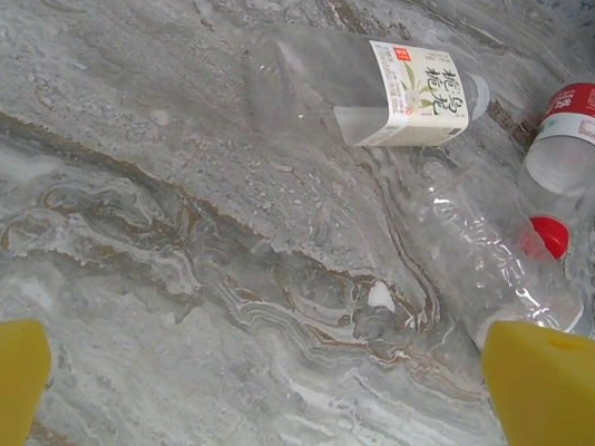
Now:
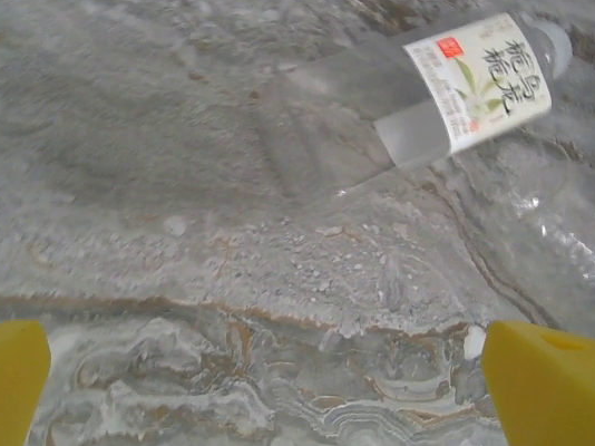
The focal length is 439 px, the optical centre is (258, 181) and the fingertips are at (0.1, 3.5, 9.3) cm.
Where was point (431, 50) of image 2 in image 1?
[388, 50]
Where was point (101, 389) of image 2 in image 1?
[62, 214]
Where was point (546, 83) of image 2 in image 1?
[467, 110]
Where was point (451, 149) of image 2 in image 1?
[389, 121]
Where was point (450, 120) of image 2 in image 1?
[392, 99]
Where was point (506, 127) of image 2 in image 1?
[433, 129]
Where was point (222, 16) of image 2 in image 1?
out of view
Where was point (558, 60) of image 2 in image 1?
[479, 100]
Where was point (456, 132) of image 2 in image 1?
[394, 108]
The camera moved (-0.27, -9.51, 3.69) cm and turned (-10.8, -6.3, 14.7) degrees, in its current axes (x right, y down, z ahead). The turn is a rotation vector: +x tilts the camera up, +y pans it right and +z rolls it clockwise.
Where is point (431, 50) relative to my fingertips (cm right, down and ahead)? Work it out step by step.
In image 1: (388, 50)
Lens distortion: small
With the camera's turn undone = (388, 50) rotated by (10.8, 6.3, -14.7) degrees = (402, -93)
Disparity in y = -93 - 50 = -143 px
Pixels from centre = -93 - 181 = -274 px
Depth = (focal length · move down - pixels from centre · move ahead) / disparity = (439 · (-9.51) - (-274) · 3.69) / (-143) = (-4174.89 - (-1011.06)) / (-143) = -3163.83 / (-143) = 22.1 cm
Right of the camera = (x - centre x) · depth / focal length = (431 - 258) · 22.1 / 439 = 8.7 cm
Down from the camera = (y - centre y) · depth / focal length = (50 - 181) · 22.1 / 439 = -6.6 cm
Offset = (right, down, depth) - fingertips = (8.7, -6.6, 22.1) - (0.1, 3.5, 9.3) = (8.6, -10.1, 12.8) cm
Would closing now pinch that exact spot? no
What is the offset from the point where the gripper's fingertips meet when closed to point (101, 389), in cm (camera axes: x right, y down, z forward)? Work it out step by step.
In image 1: (62, 214)
Lens distortion: small
With the camera's turn undone = (62, 214) rotated by (10.8, 6.3, -14.7) degrees = (122, 173)
Disparity in y = 173 - 389 = -216 px
Pixels from centre = 173 - 181 = -8 px
Depth = (focal length · move down - pixels from centre · move ahead) / disparity = (439 · (-9.51) - (-8) · 3.69) / (-216) = (-4174.89 - (-29.52)) / (-216) = -4145.37 / (-216) = 19.2 cm
Right of the camera = (x - centre x) · depth / focal length = (101 - 258) · 19.2 / 439 = -6.9 cm
Down from the camera = (y - centre y) · depth / focal length = (389 - 181) · 19.2 / 439 = 9.1 cm
Offset = (right, down, depth) - fingertips = (-6.9, 9.1, 19.2) - (0.1, 3.5, 9.3) = (-7.0, 5.6, 9.9) cm
Would closing now pinch that exact spot? no
